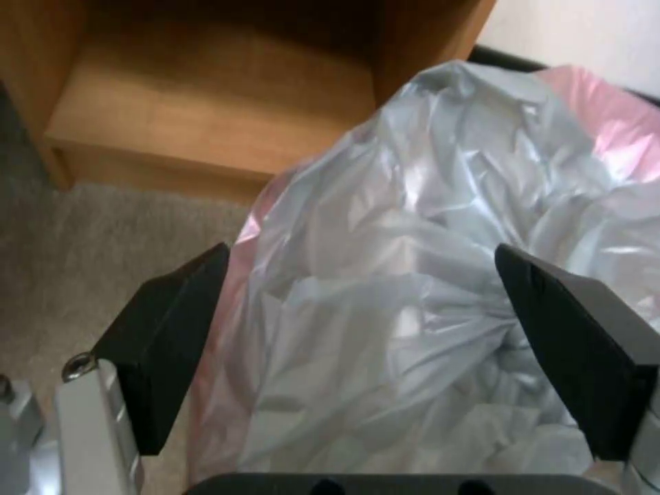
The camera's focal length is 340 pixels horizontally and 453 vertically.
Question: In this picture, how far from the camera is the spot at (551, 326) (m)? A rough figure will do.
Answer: 0.09 metres

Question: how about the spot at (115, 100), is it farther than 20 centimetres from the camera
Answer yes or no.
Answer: yes

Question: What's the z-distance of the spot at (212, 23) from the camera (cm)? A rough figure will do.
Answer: 45 centimetres

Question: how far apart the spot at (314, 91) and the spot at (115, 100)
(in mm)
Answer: 237 millimetres

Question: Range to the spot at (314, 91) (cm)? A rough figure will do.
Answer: 46 centimetres

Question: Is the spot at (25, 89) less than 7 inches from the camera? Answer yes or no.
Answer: no

